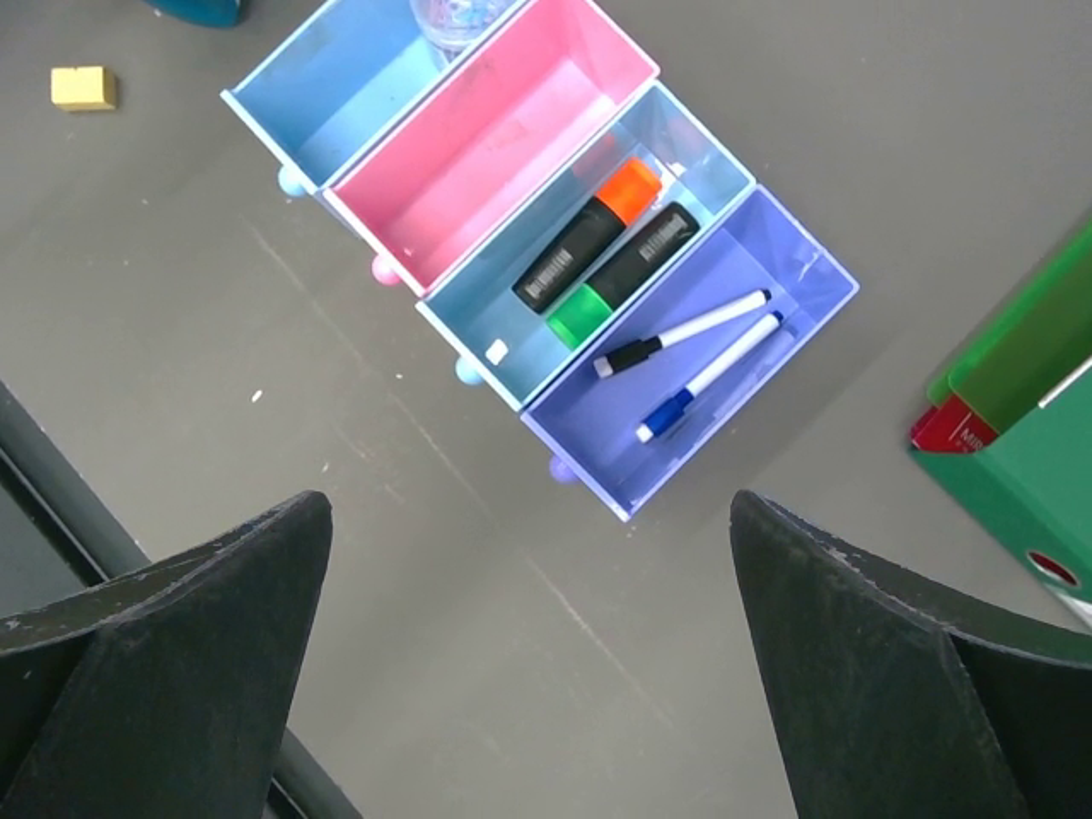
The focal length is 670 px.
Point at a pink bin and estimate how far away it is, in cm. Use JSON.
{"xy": [558, 72], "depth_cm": 40.4}
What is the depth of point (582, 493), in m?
0.405
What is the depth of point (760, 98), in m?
0.406
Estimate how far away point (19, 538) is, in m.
0.411
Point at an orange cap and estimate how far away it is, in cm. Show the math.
Position in the image: (632, 191)
Endpoints: (612, 210), (653, 169)
Apparent size = √((653 − 612)² + (210 − 169)²) = 58 px
Physical size ≈ 3.4 cm
Distance from the camera = focal length × physical size ÷ apparent size = 670 × 3.4 ÷ 58 = 39.3 cm
